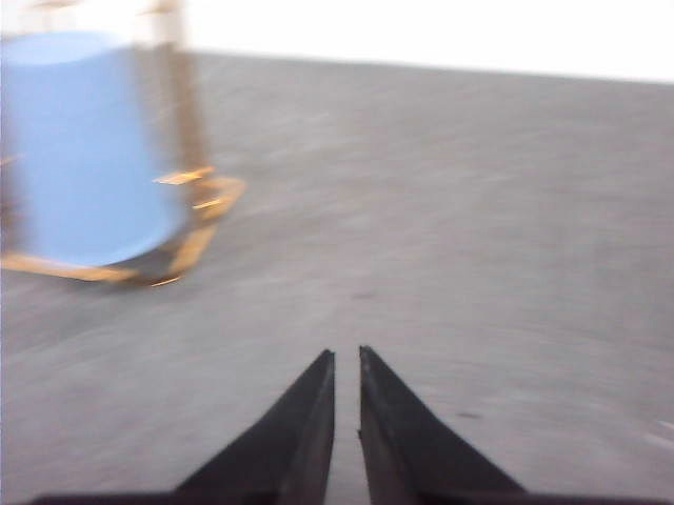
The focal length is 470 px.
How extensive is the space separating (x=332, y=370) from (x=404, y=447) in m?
0.040

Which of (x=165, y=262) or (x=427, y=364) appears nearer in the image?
(x=427, y=364)

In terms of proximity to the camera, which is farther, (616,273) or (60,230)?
(616,273)

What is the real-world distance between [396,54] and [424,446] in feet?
2.126

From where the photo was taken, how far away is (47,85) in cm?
21.8

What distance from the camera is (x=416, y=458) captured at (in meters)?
0.075

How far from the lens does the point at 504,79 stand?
2.021 ft

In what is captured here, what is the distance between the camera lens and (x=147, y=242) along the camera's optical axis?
277mm

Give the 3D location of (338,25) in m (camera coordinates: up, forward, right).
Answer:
(0.302, 0.641, -0.010)

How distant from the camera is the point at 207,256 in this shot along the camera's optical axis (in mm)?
336

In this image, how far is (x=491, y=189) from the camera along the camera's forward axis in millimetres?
410

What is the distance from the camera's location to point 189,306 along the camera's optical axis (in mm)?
298

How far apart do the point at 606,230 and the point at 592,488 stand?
0.214 metres

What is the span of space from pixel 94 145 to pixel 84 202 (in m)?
0.031

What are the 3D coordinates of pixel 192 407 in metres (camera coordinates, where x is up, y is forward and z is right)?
(-0.080, 0.243, -0.078)

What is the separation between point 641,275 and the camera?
1.077 ft

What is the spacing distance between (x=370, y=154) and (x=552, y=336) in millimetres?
246

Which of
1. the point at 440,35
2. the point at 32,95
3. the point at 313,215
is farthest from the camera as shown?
the point at 440,35

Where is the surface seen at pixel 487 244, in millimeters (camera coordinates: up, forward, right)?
(5, 352, 104)

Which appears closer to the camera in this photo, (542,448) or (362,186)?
(542,448)

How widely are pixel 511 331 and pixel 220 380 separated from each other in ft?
0.560

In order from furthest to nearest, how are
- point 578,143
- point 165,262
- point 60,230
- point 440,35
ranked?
point 440,35
point 578,143
point 165,262
point 60,230

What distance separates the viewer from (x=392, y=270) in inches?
12.89
